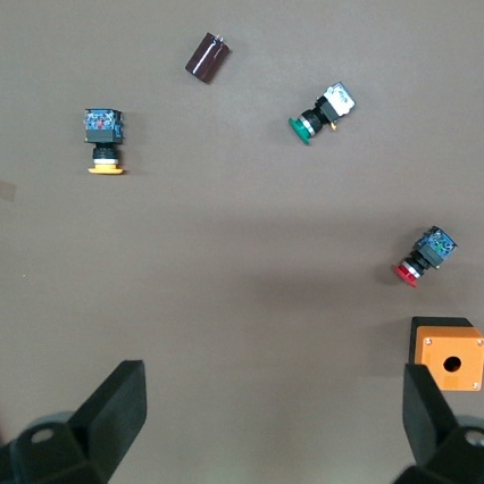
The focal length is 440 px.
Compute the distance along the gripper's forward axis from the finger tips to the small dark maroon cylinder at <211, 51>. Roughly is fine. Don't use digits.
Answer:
fifteen inches
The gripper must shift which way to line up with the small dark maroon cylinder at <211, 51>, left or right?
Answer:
left
